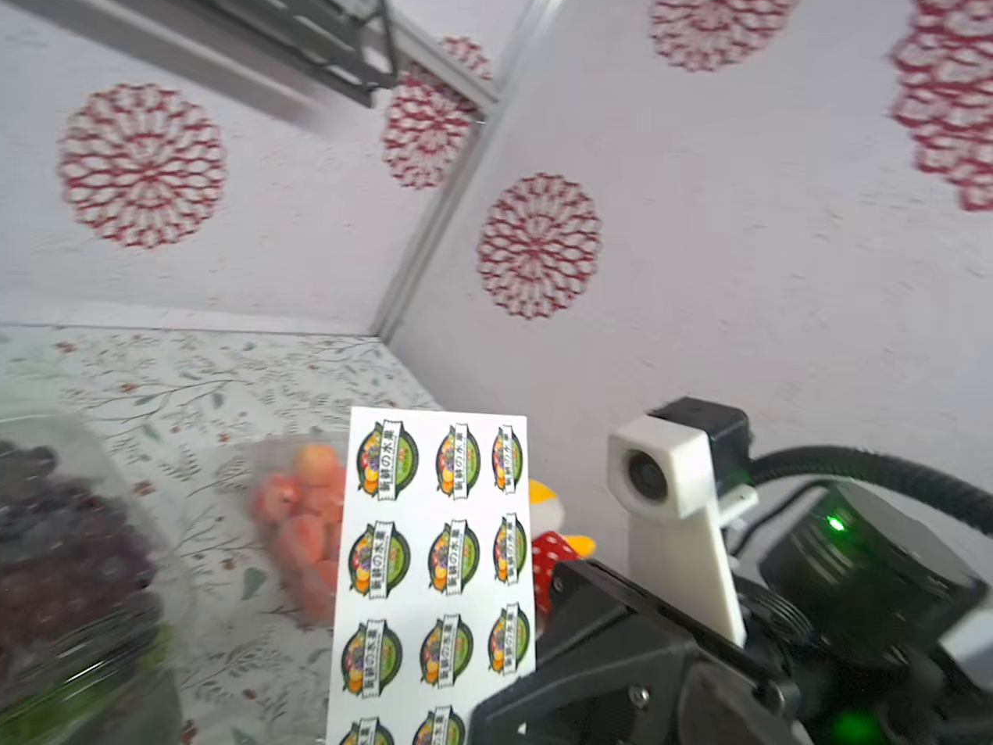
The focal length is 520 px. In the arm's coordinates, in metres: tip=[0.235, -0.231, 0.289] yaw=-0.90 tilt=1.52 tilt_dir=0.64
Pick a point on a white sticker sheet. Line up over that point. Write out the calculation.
White sticker sheet: pixel (436, 624)
Spot straight below the gripper: below the image
Gap right in the image ≈ 0.022 m
Gap up in the image ≈ 0.054 m
Image right, in the arm's axes = (cos(yaw), sin(yaw)) = (cos(-0.90), sin(-0.90)) = (0.622, -0.783)
Image up, in the arm's axes = (-sin(yaw), cos(yaw)) = (0.783, 0.622)
Move = gap right * image right + gap up * image up = 0.022 * (0.622, -0.783) + 0.054 * (0.783, 0.622) = (0.056, 0.016) m
Goal = tip + move = (0.235, -0.231) + (0.056, 0.016) = (0.291, -0.215) m
Length of the move = sqrt(0.056^2 + 0.016^2) = 0.058 m
Lined up before moving (within 0.02 m)? 0.058 >= 0.02, so no
